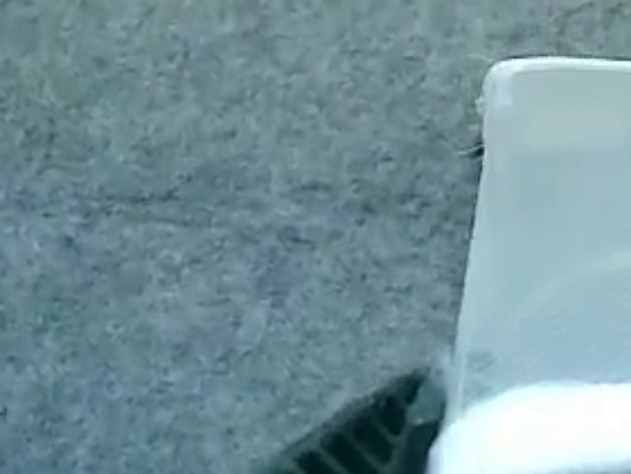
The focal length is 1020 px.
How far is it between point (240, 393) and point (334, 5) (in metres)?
0.118

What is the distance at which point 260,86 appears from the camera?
0.309 m

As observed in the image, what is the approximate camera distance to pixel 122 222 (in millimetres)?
309

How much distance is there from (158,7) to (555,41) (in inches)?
4.82

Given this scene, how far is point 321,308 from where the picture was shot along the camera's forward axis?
28.6cm

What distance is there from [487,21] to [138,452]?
0.156 meters

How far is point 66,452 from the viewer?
294 millimetres

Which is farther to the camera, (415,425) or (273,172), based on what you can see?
(273,172)

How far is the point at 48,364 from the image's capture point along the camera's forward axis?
0.994ft

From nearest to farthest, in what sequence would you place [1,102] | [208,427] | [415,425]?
[415,425] < [208,427] < [1,102]

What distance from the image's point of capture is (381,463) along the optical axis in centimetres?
11.3

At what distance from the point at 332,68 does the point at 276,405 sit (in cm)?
9.9

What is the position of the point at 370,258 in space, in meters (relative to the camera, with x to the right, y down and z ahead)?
(0.015, 0.006, 0.287)

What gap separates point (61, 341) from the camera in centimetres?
30.4

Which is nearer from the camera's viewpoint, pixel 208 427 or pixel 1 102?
pixel 208 427

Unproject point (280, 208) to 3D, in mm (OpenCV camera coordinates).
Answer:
(-10, -8, 297)

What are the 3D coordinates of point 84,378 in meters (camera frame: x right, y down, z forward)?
(-0.063, 0.039, 0.299)

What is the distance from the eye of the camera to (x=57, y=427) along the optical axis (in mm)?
297

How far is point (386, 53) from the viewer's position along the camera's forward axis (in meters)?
0.302

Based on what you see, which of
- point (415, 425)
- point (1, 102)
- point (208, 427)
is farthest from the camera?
point (1, 102)
